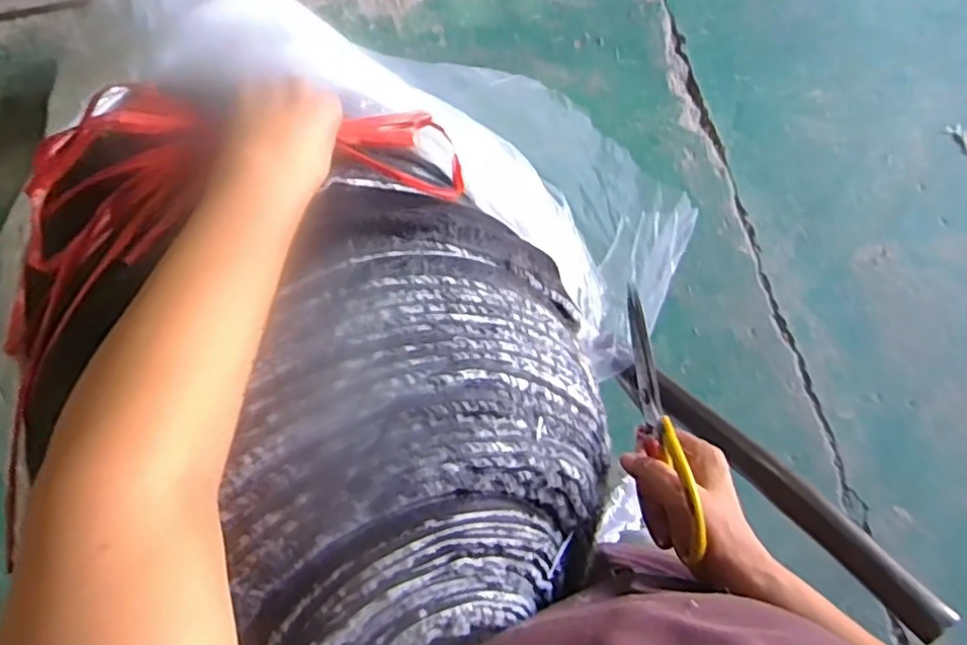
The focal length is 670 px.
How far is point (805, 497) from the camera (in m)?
0.56
